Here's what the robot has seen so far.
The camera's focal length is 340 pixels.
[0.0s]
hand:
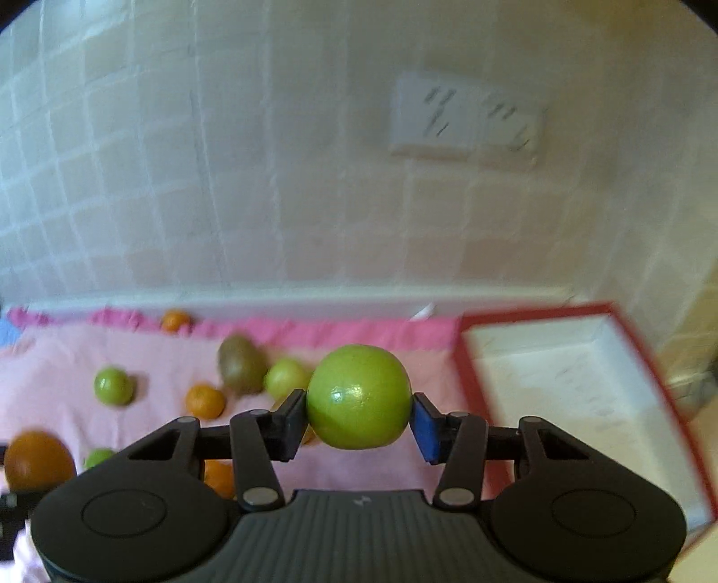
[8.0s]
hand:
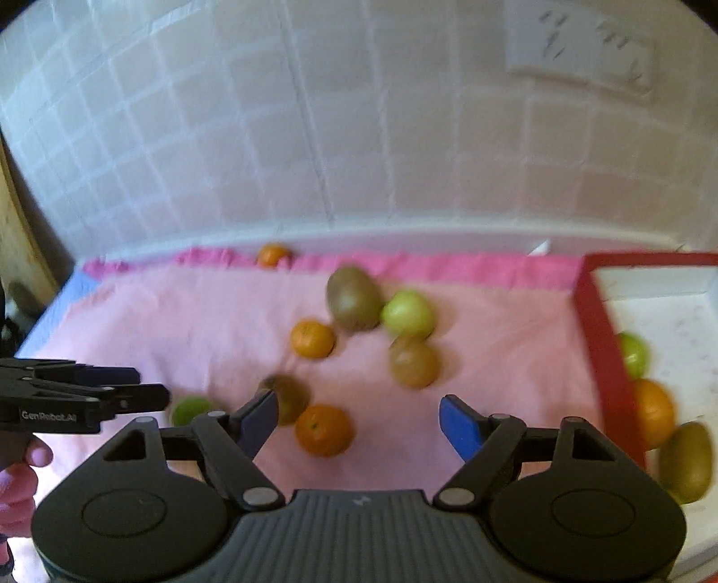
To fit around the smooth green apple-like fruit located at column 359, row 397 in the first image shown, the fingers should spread 4.0 cm.
